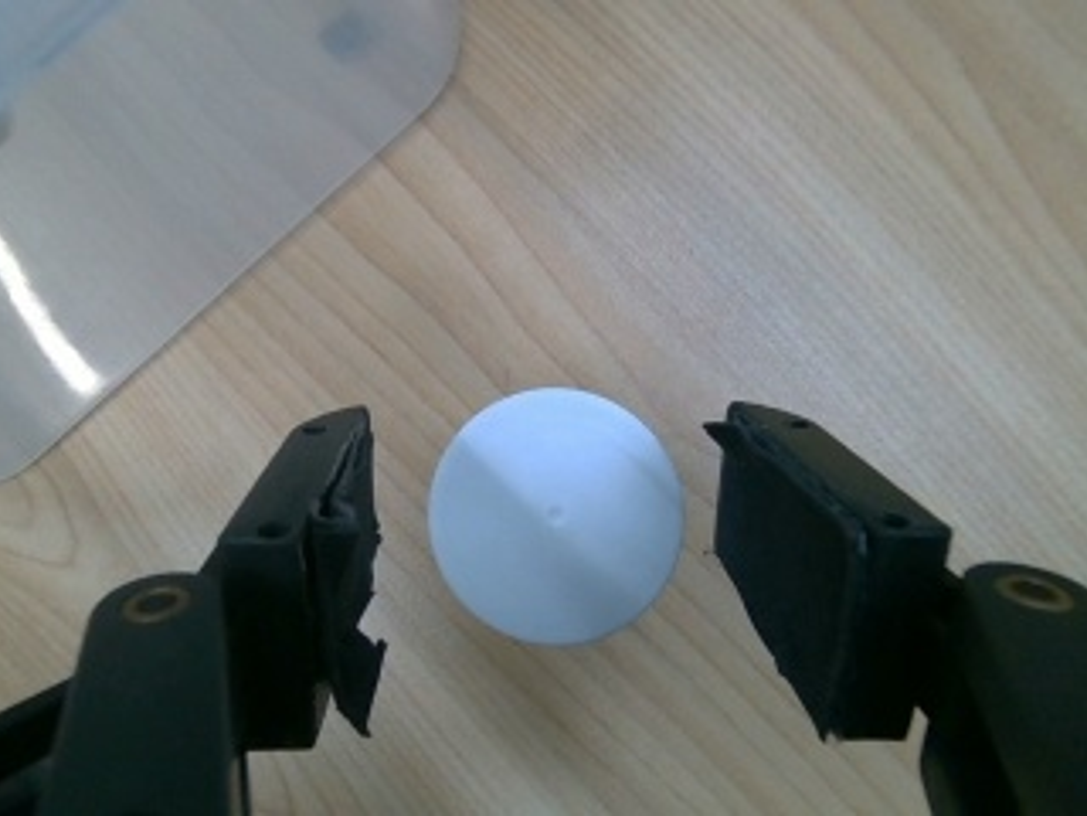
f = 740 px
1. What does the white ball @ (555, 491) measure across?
Probably around 3.8 centimeters.
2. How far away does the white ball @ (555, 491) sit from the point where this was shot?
11.2 centimeters from the camera.
